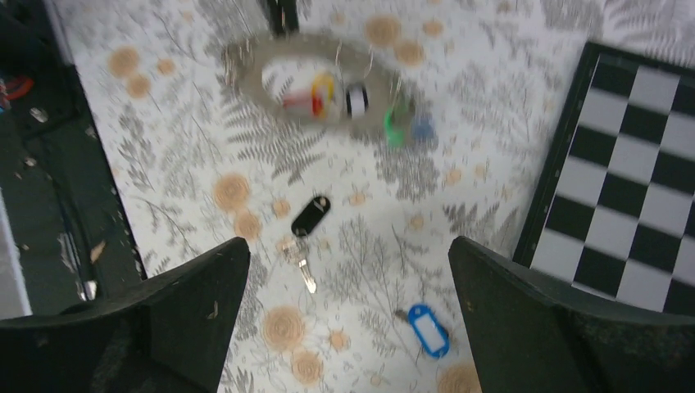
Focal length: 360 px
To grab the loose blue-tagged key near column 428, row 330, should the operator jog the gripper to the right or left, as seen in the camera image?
right

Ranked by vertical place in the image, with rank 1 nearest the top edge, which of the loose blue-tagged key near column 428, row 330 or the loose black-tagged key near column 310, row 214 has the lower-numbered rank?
the loose black-tagged key

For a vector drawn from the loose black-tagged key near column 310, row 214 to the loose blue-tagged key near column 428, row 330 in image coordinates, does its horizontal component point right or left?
right

